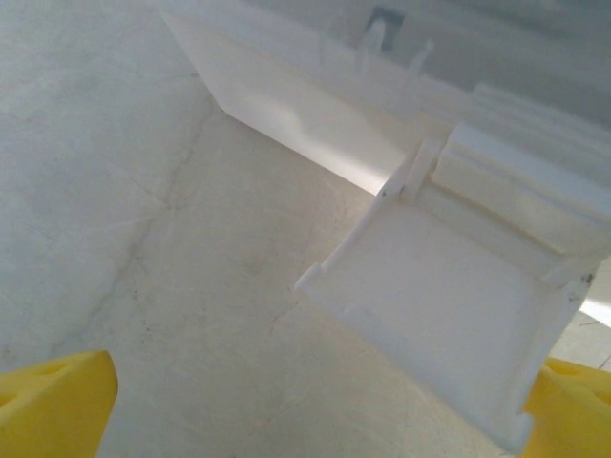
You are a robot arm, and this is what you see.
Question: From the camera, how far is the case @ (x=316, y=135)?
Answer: 122mm

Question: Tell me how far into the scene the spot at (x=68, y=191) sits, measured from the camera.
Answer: 168mm

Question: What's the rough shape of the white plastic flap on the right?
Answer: Roughly rectangular

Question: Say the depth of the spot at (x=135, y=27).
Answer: 197mm

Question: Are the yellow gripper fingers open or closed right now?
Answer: The gripper is open, with its yellow fingers wide apart.

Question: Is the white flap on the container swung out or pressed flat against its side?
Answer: Swung out

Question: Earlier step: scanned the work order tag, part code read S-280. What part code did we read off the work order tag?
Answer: S-280

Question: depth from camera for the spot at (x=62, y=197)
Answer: 167mm

